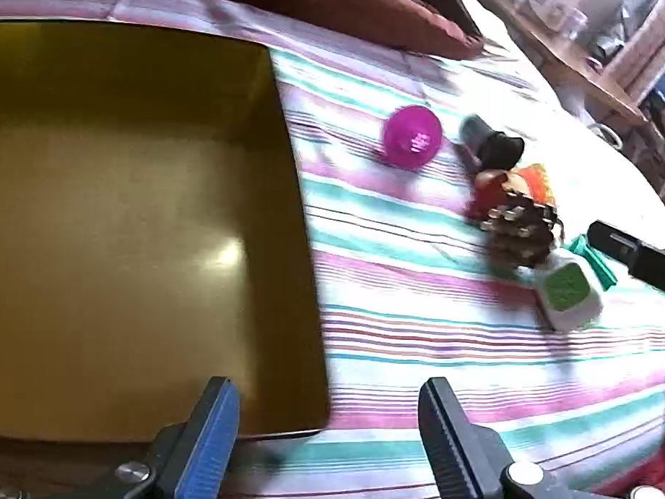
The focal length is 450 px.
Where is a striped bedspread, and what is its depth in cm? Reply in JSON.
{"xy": [410, 342], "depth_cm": 26.0}
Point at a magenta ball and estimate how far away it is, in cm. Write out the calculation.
Location: (411, 136)
Edges: (385, 163), (436, 114)
Size in the image = √((436 − 385)² + (163 − 114)²) = 71 px
Actual size ≈ 6.0 cm
Distance = focal length × actual size ÷ size in the image = 450 × 6.0 ÷ 71 = 38.0 cm
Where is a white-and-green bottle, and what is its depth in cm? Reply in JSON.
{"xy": [569, 291], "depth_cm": 31.3}
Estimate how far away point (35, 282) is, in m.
0.195
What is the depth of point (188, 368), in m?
0.205
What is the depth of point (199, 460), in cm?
8.3
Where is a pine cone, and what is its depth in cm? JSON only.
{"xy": [518, 233], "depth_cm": 32.1}
